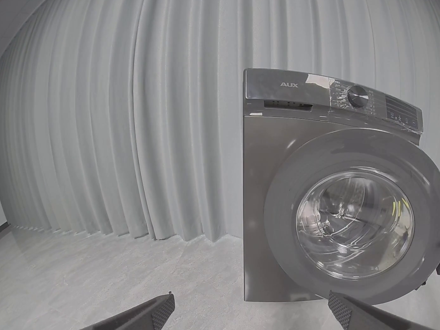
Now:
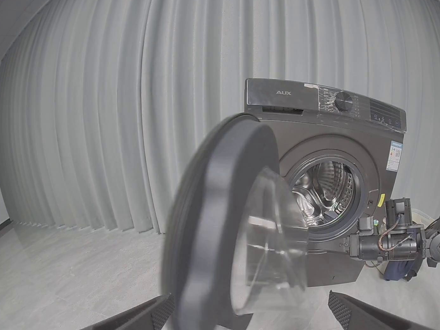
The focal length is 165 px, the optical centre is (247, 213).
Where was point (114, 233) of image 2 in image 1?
[109, 238]
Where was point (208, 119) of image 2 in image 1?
[205, 116]
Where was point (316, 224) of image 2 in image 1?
[321, 233]
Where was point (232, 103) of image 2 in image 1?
[230, 101]
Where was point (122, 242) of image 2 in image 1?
[117, 249]
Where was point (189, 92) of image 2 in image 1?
[184, 89]
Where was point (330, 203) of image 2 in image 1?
[339, 211]
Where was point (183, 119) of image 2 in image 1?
[178, 119]
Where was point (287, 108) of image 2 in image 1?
[293, 103]
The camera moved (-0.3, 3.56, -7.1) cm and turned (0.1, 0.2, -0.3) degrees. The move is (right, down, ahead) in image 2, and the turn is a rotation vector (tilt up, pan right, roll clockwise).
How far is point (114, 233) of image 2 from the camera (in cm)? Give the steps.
Match in image 1: (109, 238)
Lens distortion: too large to triangulate
Estimated depth ≈ 114.8 cm
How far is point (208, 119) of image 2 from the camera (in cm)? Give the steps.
Match in image 1: (205, 116)
Lens distortion: too large to triangulate
Estimated depth ≈ 87.0 cm
